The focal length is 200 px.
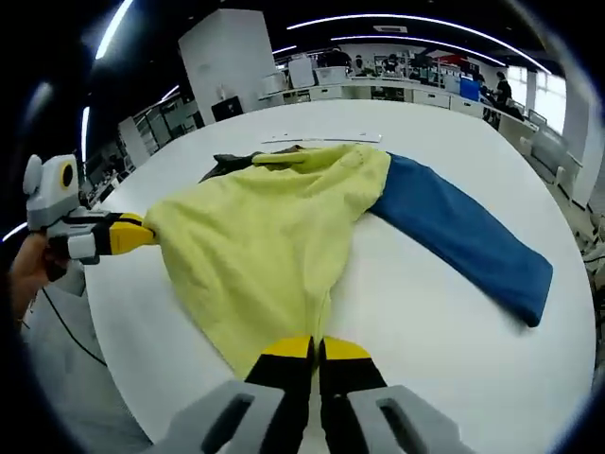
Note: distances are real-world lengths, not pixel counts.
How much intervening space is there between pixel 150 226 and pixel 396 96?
189.85 inches

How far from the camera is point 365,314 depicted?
0.143 meters

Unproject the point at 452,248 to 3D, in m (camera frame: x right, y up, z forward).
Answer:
(0.139, -0.004, 0.162)

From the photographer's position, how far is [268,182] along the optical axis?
0.753 ft

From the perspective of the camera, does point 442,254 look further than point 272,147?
No

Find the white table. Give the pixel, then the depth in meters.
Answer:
[454, 331], 0.115 meters

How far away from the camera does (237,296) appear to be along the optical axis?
0.143 meters

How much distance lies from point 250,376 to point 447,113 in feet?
3.097

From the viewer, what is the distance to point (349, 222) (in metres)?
0.194

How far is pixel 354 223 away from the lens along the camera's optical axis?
207mm

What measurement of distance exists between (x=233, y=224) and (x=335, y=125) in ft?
1.428

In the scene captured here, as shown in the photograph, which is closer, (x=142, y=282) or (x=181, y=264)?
(x=181, y=264)

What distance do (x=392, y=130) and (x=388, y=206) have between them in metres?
0.308

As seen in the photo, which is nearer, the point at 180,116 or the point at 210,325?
the point at 210,325

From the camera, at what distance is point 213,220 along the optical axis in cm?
17.3

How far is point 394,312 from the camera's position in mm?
139

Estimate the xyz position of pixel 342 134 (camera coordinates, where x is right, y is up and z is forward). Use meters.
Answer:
(0.071, 0.247, 0.400)

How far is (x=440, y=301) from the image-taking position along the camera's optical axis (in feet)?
0.443
